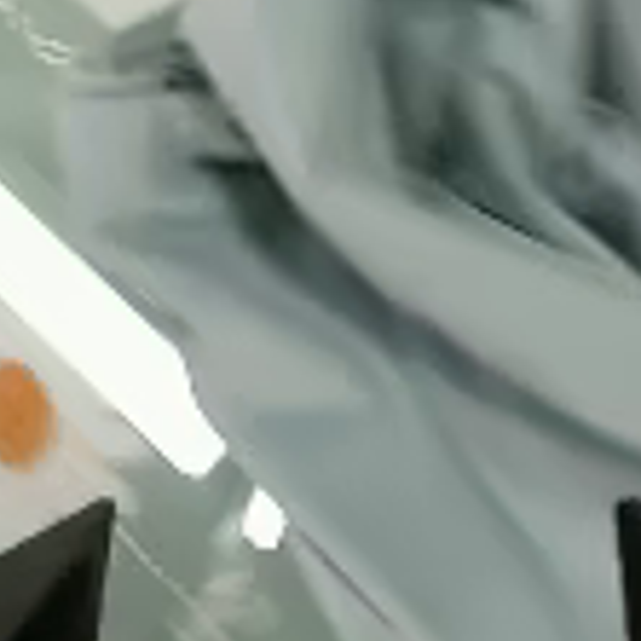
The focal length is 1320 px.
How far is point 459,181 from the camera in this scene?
13.38 inches

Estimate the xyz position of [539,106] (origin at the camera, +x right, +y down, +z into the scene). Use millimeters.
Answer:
(53, -52, 320)

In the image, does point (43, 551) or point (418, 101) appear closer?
point (43, 551)

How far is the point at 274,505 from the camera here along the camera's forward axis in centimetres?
39.8

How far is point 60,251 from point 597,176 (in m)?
0.195

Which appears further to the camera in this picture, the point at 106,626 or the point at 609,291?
the point at 106,626

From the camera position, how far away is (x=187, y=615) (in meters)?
0.430

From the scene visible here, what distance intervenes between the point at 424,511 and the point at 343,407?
36 millimetres

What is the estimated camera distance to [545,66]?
31.6cm

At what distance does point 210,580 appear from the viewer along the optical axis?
0.421 meters

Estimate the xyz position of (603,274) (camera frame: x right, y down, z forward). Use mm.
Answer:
(68, -11, 318)

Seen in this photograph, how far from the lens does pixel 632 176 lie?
0.308 m

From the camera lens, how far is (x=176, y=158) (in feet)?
1.249

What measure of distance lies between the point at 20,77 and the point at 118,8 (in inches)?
2.11

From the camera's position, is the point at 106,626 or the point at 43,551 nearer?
the point at 43,551

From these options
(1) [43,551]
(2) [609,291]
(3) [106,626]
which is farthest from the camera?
(3) [106,626]

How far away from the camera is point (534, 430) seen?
0.341 metres

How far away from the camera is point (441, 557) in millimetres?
361

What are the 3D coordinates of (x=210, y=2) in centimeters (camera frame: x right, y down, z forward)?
(-2.9, -8.5, 35.3)

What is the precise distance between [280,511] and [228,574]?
0.034m

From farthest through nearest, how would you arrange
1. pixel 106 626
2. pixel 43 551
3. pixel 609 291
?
pixel 106 626 → pixel 609 291 → pixel 43 551

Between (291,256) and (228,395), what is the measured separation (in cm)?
4.5
